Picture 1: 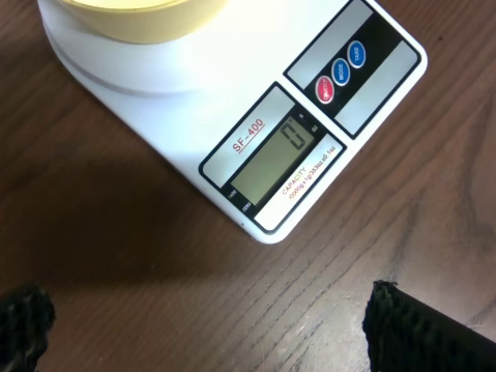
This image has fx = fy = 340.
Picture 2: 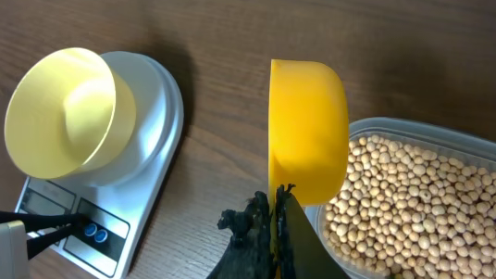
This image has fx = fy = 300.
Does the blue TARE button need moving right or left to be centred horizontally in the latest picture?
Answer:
Right
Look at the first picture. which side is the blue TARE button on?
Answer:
Right
